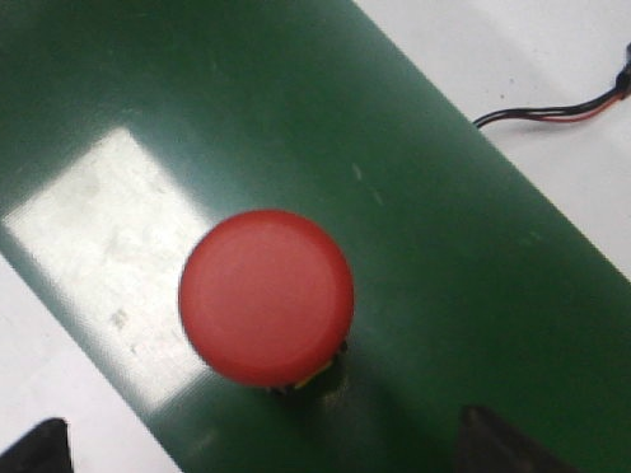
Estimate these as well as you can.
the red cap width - 28 mm
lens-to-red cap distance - 99 mm
